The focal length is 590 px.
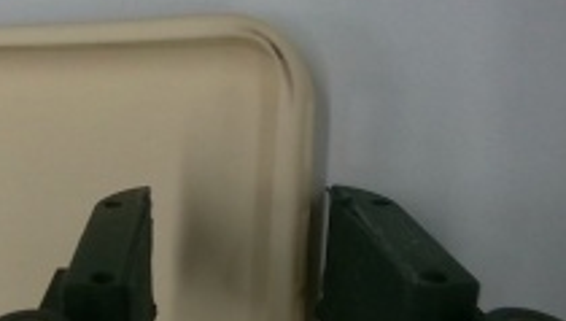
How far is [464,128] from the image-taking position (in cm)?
10.4

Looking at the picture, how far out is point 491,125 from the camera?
103 millimetres

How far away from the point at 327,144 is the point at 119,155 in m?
0.042

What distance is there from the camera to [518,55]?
102 millimetres

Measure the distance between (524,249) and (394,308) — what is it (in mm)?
40

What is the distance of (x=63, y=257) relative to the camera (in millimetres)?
120

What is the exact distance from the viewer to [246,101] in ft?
0.364

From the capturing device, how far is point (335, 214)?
0.301 ft

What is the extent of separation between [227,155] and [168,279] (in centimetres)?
2.8

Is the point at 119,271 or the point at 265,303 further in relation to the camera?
the point at 265,303

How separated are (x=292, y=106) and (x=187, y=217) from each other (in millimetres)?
30

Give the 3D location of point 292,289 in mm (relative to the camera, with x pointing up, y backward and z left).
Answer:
(-24, -107, -1)

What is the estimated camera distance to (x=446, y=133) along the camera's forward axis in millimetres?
105

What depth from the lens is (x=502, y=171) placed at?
103 millimetres

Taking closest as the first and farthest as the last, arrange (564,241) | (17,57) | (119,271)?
(119,271)
(564,241)
(17,57)

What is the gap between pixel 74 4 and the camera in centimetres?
11.9

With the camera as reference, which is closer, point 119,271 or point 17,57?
point 119,271

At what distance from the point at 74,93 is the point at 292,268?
58 mm

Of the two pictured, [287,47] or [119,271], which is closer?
[119,271]

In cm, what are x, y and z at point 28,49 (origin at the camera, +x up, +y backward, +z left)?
(2.4, -12.0, 5.5)

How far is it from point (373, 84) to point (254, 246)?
0.036 m

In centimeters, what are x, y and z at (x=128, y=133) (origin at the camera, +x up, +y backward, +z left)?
(0.5, -11.6, 3.1)

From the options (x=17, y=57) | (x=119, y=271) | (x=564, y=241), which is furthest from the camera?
(x=17, y=57)
